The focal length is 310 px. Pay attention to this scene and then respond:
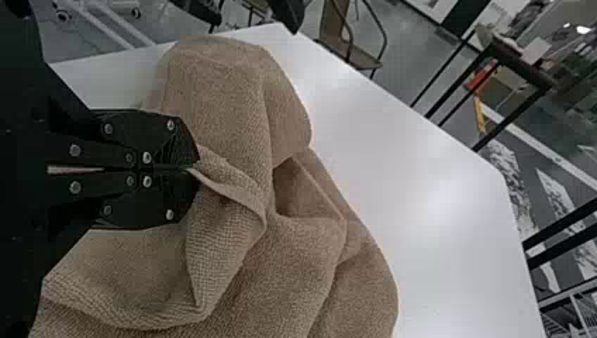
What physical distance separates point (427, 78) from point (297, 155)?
14.801 ft

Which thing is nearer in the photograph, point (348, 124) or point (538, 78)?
point (348, 124)

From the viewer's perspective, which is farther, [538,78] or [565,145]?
[565,145]

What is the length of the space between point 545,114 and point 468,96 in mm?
6299

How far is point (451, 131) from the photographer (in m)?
3.206

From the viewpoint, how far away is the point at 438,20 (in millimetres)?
8980

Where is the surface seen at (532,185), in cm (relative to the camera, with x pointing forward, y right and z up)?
(326.9, 248.1, -18.9)

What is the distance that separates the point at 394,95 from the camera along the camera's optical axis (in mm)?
3222

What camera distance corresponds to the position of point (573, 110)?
27.598 ft

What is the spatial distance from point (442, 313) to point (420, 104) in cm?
329.5

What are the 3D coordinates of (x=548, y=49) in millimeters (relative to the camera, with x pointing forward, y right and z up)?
(1424, 1153, 554)

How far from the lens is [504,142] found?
3913 millimetres

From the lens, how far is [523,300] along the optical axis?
376 mm

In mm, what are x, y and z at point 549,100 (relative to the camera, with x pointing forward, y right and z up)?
(8460, 6895, 1874)

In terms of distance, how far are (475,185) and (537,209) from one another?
300.8 cm

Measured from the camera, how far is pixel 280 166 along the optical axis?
12.12 inches

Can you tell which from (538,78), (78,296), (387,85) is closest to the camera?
(78,296)

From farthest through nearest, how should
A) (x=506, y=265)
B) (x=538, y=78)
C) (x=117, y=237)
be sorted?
1. (x=538, y=78)
2. (x=506, y=265)
3. (x=117, y=237)

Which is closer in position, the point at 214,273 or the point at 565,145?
the point at 214,273

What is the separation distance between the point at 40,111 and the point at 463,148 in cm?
70.4

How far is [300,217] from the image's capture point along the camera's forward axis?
0.895 feet

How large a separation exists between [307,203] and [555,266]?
9.191 feet

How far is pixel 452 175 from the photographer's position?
1.752 feet
